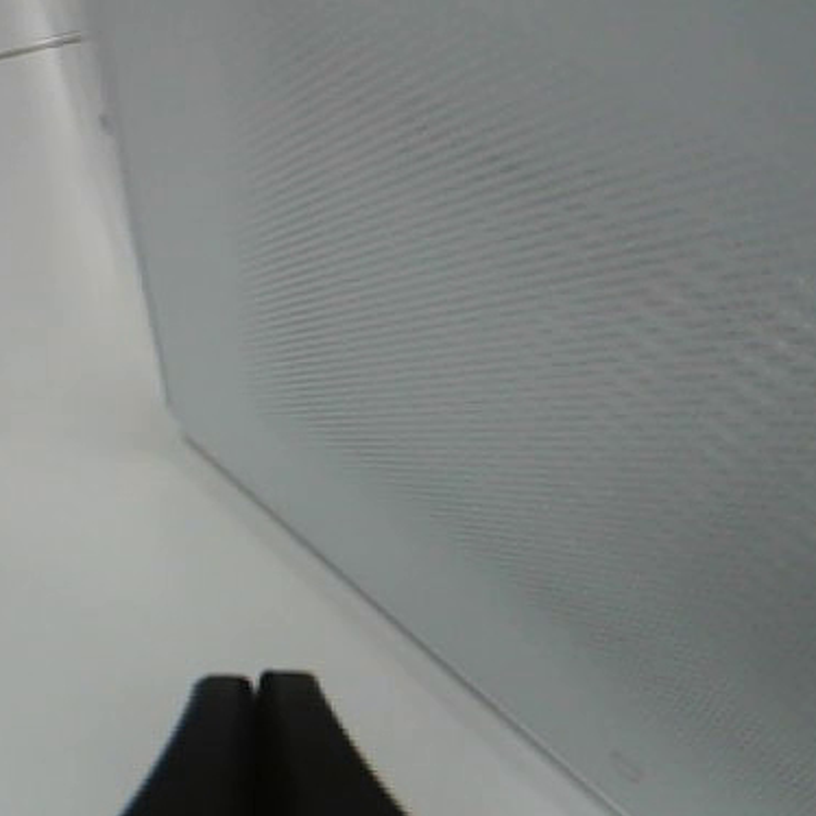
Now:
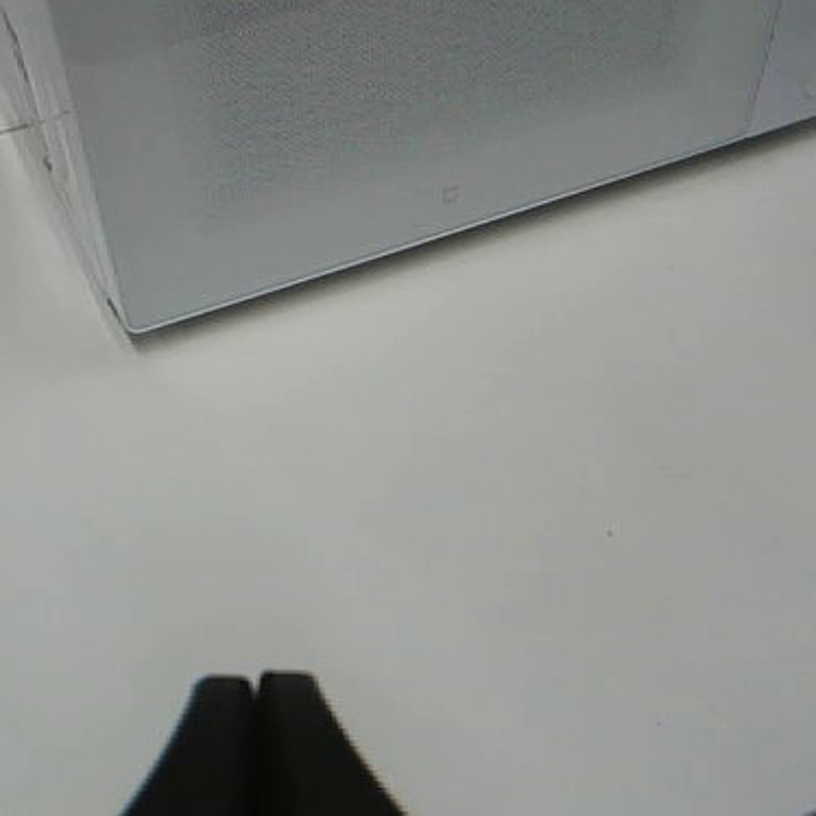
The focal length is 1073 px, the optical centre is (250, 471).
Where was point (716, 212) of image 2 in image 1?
out of view
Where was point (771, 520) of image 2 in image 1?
out of view
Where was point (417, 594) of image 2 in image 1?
out of view
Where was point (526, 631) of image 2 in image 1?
out of view
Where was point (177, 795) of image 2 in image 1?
on the gripper
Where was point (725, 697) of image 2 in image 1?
out of view
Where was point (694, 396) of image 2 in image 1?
out of view
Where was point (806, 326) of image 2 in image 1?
out of view
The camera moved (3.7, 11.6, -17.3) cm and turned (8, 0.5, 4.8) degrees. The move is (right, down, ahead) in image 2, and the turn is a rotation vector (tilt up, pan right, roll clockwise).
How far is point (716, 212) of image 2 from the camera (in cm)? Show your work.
Same point in image 1: out of view, so can't triangulate
Depth by eye ~ 57.4 cm
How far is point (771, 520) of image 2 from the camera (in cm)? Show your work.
Same point in image 1: out of view, so can't triangulate
Depth by eye ~ 43.8 cm
